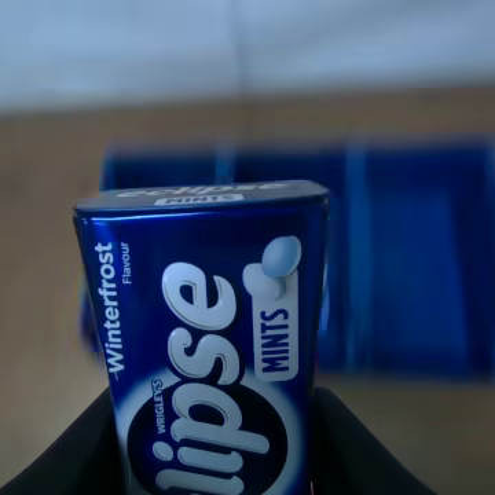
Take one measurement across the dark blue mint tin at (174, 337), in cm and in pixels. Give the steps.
True size ≈ 3.2 cm
Opposite edges: (99, 337), (315, 337)
Apparent size = 315 − 99 = 216 px
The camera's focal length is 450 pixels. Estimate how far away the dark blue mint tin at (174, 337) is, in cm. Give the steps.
Distance from the camera = focal length × true size / apparent size = 450 × 3.2 / 216 = 6.7 cm
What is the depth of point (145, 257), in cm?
6.2
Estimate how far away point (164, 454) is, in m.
0.065
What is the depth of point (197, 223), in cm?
6.1
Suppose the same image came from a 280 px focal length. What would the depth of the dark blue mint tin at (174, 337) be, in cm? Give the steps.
Distance from the camera = focal length × true size / apparent size = 280 × 3.2 / 216 = 4.1 cm
